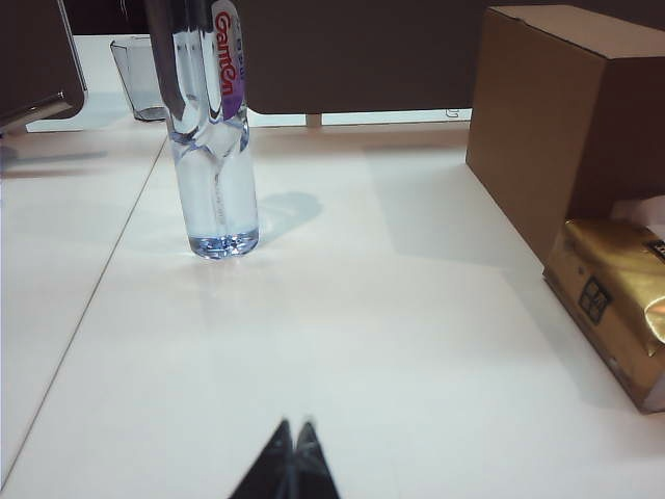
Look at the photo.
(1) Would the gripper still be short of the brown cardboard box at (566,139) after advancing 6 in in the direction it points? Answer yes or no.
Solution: yes
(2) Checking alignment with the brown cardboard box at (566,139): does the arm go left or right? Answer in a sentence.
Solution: Pretty sure it's right.
